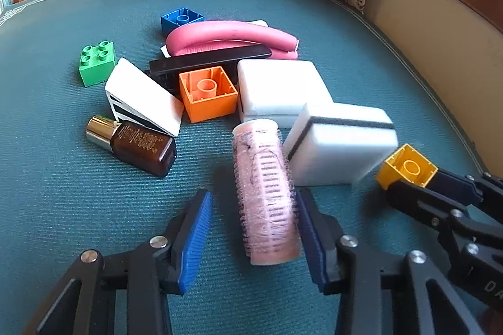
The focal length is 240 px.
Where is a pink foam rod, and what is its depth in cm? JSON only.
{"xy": [230, 34], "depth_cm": 17.0}
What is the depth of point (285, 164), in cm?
11.5
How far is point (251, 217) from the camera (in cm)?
10.5
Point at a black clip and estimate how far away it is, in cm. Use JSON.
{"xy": [210, 60], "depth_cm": 16.6}
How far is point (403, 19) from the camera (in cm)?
31.6
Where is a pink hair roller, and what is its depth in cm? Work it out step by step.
Location: (265, 192)
Opposite edges: (237, 196), (293, 188)
Apparent span = √((293 - 237)² + (196 - 188)²) = 57 px
Physical span ≈ 2.7 cm
Distance from the camera = focal length × physical span / apparent span = 240 × 2.7 / 57 = 11.4 cm
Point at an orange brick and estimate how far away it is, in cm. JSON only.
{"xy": [208, 95], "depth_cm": 15.4}
